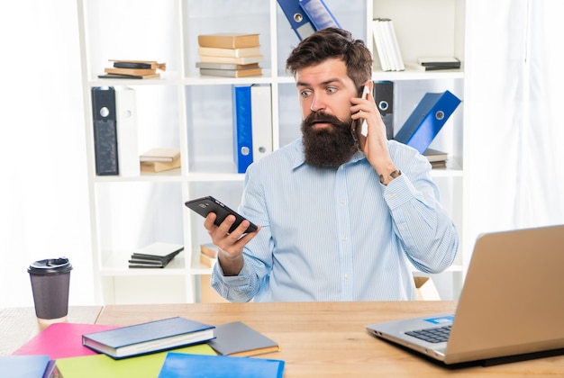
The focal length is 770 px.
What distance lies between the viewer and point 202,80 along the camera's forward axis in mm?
3242

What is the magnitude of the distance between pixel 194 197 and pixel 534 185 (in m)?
1.61

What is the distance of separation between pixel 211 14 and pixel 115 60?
566mm

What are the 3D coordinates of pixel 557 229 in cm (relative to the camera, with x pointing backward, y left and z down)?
(-137, -49, 7)

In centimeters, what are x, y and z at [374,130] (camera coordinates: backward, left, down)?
(-220, -26, -17)

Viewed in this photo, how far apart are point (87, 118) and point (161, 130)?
499mm

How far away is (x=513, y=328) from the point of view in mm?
1417

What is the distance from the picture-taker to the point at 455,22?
3461mm

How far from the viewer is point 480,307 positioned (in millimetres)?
1377

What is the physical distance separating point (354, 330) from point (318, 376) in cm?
25

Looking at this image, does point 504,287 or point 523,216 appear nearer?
point 504,287

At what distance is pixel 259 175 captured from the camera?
7.63ft

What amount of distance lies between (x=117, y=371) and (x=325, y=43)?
1.25 m

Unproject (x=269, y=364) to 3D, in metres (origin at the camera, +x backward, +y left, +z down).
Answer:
(-1.41, 0.02, 0.32)

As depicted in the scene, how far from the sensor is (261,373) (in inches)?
53.7

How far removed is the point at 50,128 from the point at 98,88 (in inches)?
17.5

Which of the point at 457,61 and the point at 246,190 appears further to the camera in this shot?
the point at 457,61

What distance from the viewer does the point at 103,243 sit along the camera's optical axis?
3436 millimetres

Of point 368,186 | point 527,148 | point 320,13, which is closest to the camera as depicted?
point 368,186

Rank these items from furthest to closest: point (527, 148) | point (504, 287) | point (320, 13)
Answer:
point (527, 148) → point (320, 13) → point (504, 287)

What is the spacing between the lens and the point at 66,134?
3.58m

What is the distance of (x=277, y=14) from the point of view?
11.6 ft

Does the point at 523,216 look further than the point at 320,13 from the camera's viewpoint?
Yes
